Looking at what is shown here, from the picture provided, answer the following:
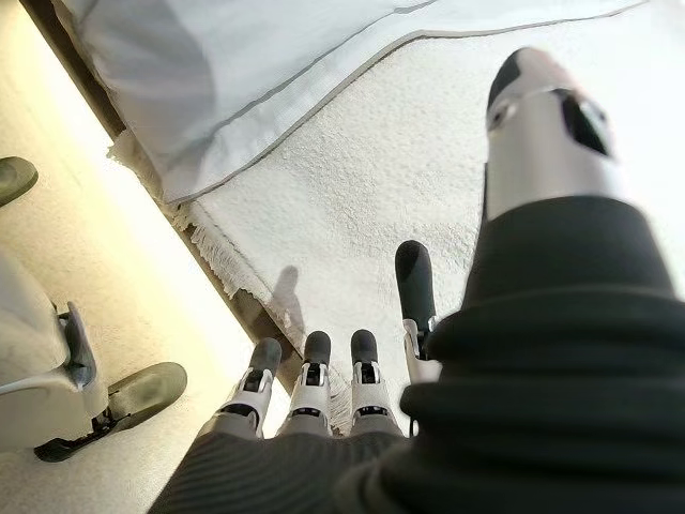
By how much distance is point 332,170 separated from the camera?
320mm

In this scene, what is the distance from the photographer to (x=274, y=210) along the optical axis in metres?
0.339

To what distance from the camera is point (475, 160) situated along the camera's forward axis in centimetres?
29.0

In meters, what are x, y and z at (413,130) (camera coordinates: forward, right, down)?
(0.295, 0.067, -0.114)

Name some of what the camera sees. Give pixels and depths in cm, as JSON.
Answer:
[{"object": "blanket", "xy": [407, 161], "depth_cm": 29.8}]

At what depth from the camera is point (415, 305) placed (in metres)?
0.119

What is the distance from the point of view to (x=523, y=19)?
322mm

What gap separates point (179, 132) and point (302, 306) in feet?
0.714

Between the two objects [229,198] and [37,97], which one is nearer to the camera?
[229,198]

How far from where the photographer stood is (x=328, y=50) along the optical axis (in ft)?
0.974

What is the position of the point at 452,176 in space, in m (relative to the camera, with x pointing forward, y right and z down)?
(0.293, 0.100, -0.073)

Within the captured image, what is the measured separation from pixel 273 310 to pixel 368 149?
0.191 m

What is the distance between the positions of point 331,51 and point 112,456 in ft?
1.856

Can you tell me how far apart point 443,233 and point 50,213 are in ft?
1.981

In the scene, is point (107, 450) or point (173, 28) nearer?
point (173, 28)

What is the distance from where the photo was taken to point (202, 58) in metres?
0.298

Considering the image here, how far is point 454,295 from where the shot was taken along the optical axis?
30.4 centimetres

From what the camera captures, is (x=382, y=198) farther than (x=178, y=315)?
No
